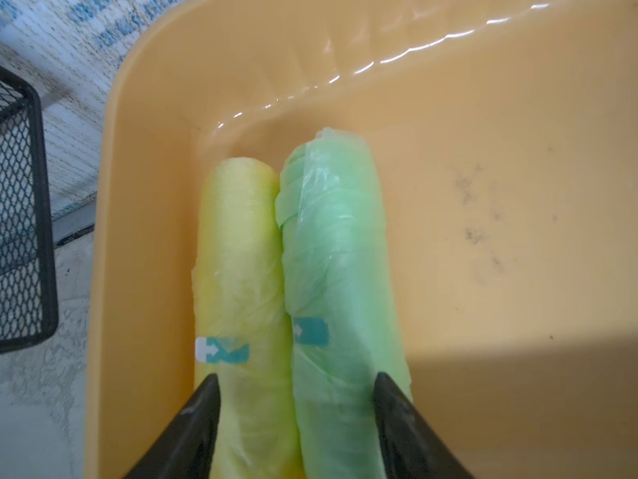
(1) Point (x=105, y=243) further away than point (x=146, y=154)?
Solution: no
(2) How far away from the viewer does point (x=335, y=101) sit (millimeters)? Tell me briefly.
Solution: Maybe 161 mm.
(3) Looking at this photo, is point (x=507, y=134) or point (x=325, y=240) farther from where the picture was taken? Tell me briefly.
Solution: Point (x=507, y=134).
(4) How far into the scene is point (x=339, y=185), counting from the camera (millimeters)? Tell me briefly.
Solution: 100 mm, roughly.
